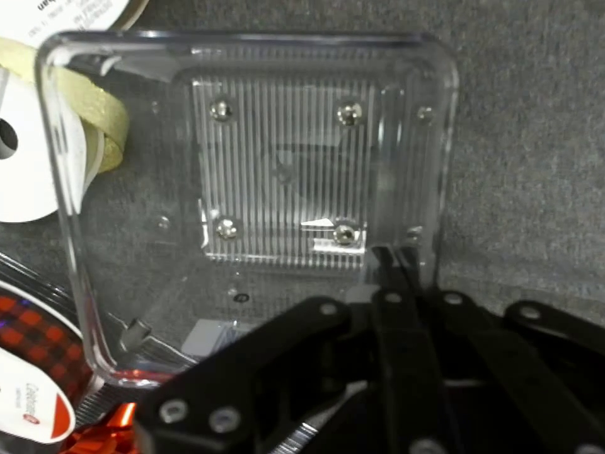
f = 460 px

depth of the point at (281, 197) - 20.4 cm
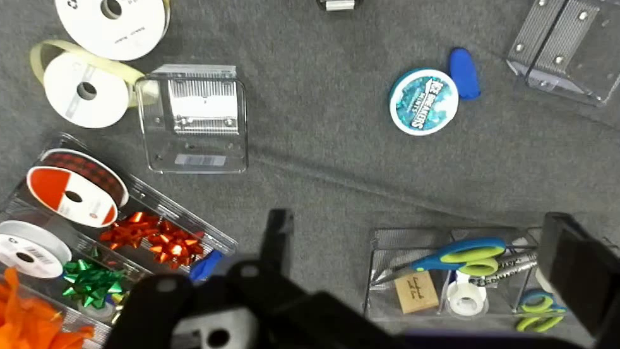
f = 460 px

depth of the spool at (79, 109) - 50.5 cm
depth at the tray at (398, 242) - 62.6 cm
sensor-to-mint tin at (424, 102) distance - 51.1 cm
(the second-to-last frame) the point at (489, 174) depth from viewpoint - 23.3 cm
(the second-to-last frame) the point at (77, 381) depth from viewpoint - 22.9 cm
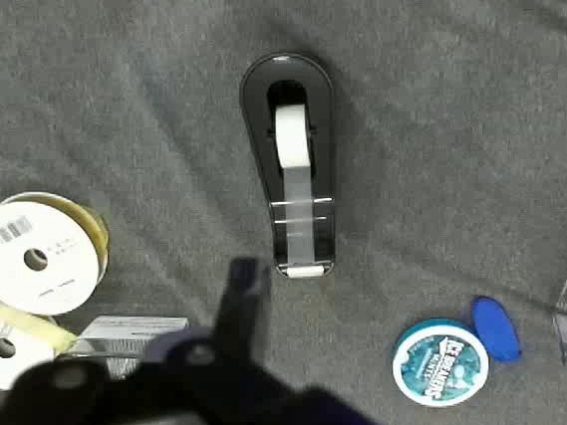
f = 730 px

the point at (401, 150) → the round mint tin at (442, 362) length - 18.1 cm
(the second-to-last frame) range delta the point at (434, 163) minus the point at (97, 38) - 10.3 cm
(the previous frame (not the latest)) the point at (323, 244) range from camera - 62.6 cm
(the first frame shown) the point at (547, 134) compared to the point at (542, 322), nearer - the point at (542, 322)
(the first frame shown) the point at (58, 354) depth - 22.0 cm
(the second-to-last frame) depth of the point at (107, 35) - 46.6 cm
